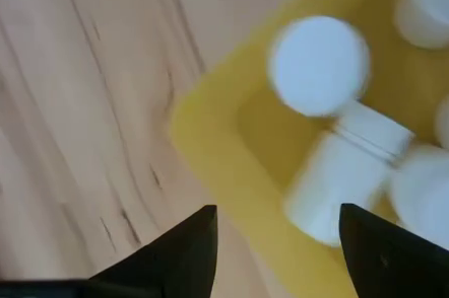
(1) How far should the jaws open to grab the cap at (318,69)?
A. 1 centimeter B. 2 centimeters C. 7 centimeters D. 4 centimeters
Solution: D.
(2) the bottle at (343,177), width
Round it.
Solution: 4 centimeters
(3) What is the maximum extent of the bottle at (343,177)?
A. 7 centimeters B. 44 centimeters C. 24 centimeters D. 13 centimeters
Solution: A.
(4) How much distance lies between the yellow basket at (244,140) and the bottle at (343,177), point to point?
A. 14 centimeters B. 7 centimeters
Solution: B.
